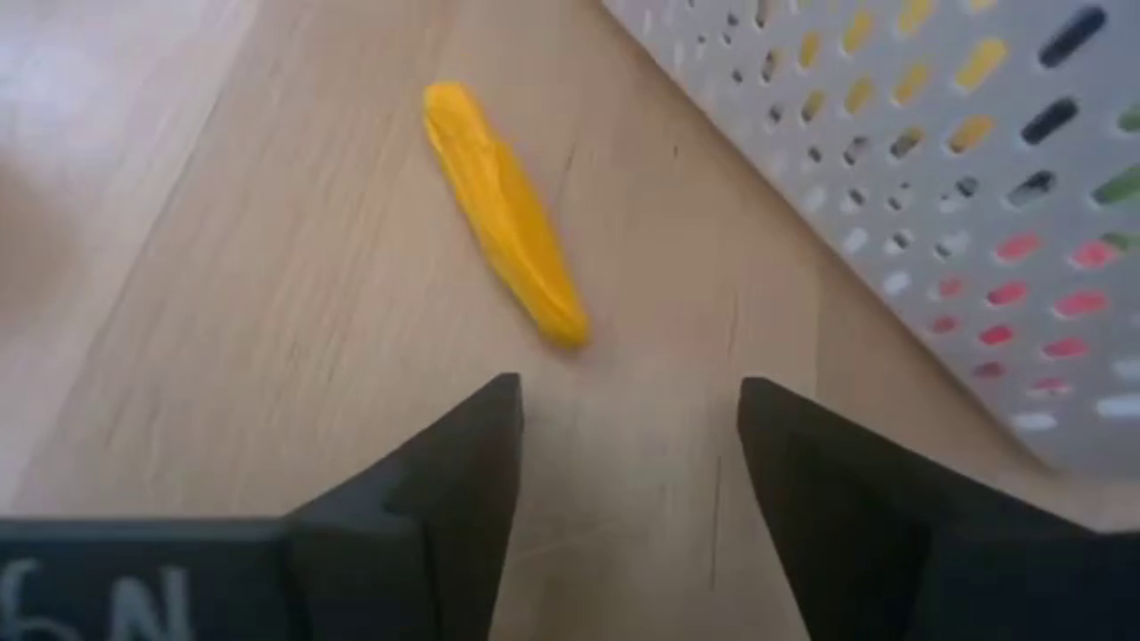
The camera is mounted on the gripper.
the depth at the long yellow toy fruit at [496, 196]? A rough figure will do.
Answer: Looks like 12 cm.
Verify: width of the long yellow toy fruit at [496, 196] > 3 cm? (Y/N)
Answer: N
